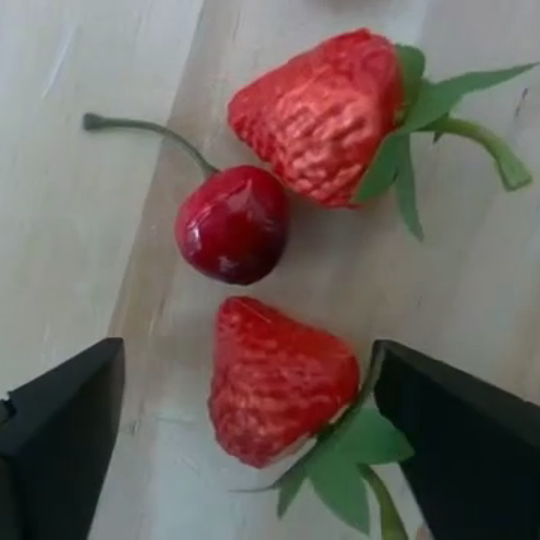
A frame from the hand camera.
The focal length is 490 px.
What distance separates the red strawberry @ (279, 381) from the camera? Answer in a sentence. The distance from the camera to the red strawberry @ (279, 381) comes out to 3.7 in.
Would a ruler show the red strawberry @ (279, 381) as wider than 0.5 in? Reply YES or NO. YES.
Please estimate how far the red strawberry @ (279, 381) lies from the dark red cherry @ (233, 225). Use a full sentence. The vector from the red strawberry @ (279, 381) to the dark red cherry @ (233, 225) has a length of 1.3 in.
